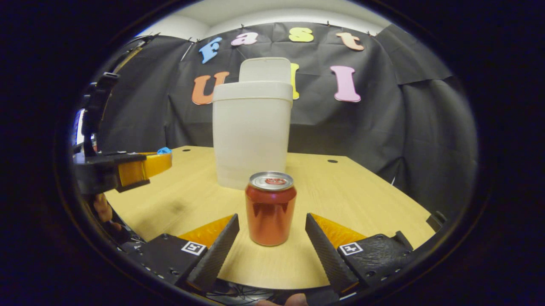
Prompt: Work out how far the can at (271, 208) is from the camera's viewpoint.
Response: 14.1 cm

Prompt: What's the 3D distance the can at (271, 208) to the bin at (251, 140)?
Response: 20.2 cm

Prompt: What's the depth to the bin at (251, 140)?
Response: 30.4 cm

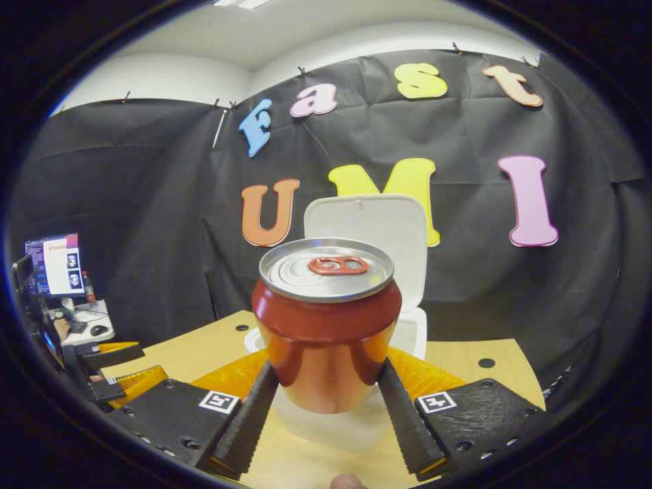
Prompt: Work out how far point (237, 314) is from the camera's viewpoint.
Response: 87.8 cm

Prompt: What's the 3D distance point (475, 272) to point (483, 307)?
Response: 13.3 cm

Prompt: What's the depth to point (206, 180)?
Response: 104.2 cm

